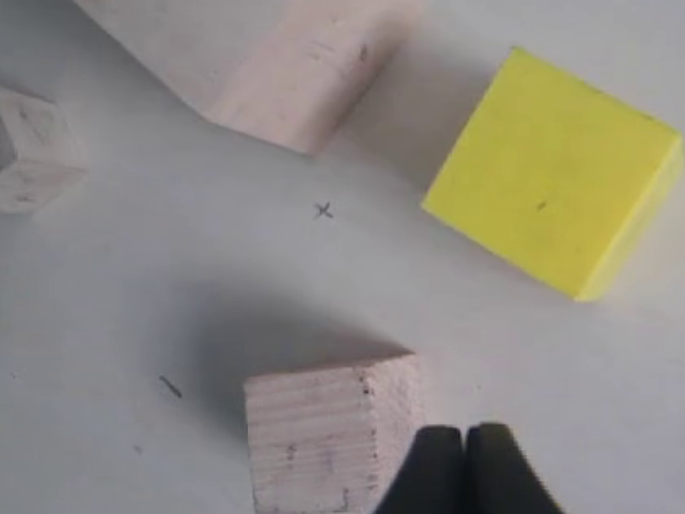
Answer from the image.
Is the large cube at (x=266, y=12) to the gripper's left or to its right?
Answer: left
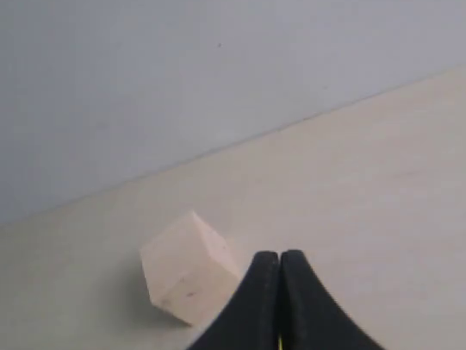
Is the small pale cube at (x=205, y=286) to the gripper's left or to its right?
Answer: left
